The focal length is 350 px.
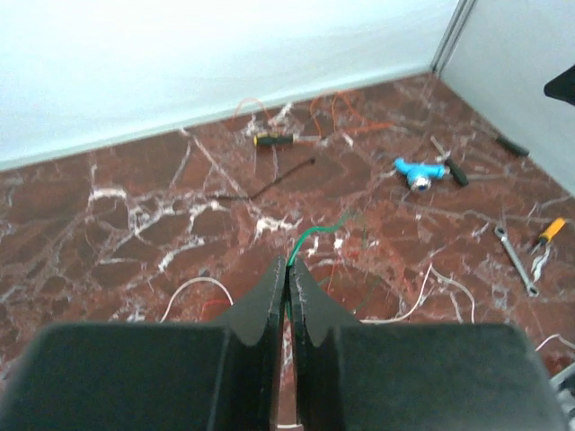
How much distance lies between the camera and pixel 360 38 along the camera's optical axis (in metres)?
0.803

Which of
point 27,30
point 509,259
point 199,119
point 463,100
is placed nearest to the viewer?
point 27,30

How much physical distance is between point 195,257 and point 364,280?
0.278 m

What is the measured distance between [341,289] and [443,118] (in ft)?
1.744

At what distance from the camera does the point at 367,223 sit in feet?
2.101

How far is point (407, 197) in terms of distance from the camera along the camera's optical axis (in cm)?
68.4

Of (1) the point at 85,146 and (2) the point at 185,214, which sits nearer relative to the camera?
(2) the point at 185,214

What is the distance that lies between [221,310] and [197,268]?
82 mm

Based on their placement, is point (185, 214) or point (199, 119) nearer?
point (185, 214)

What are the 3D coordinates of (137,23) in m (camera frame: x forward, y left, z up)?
(0.573, 0.249, 0.318)

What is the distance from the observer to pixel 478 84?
910mm

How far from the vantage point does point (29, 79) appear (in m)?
0.568

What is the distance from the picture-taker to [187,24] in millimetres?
609

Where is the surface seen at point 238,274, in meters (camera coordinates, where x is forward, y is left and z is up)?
(0.561, 0.080, -0.092)

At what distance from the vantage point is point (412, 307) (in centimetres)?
55.5

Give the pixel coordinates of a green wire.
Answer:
(313,229)

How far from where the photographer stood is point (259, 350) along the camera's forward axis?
43mm

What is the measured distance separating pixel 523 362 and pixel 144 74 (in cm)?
73.1
